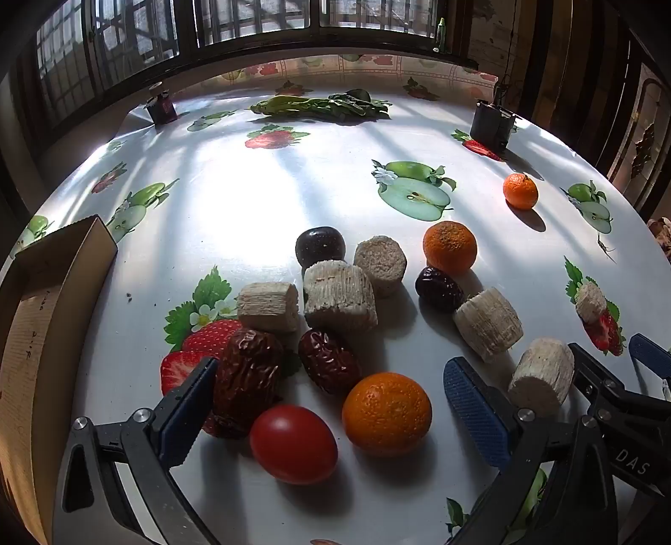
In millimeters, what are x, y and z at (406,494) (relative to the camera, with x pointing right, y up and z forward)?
(29, -91, 75)

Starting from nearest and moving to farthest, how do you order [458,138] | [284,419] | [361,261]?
[284,419]
[361,261]
[458,138]

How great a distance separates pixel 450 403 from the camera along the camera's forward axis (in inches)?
3.93

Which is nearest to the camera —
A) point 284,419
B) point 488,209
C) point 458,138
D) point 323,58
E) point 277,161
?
point 284,419

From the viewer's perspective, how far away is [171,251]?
158 millimetres

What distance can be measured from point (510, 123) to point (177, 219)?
399 millimetres

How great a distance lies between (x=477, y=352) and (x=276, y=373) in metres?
0.093

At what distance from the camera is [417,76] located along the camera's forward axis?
431mm

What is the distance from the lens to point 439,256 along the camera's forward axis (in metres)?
0.134

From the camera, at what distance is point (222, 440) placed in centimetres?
8.9

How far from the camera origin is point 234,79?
0.436 metres

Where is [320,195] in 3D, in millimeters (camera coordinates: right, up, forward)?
(-11, 58, 191)

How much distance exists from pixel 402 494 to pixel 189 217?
0.731ft

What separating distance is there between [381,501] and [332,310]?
0.085 meters

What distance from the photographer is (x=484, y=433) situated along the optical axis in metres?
0.065

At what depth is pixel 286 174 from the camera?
0.213m

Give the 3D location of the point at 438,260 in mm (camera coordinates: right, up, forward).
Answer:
(56, 7, 135)

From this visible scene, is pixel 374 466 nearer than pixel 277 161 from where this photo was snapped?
Yes

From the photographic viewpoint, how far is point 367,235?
0.537 ft

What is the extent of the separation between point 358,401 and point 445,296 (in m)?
0.068

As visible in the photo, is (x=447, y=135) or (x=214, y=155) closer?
(x=214, y=155)

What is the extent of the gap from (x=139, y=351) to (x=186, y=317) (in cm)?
3.7

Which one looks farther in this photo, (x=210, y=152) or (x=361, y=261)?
(x=210, y=152)
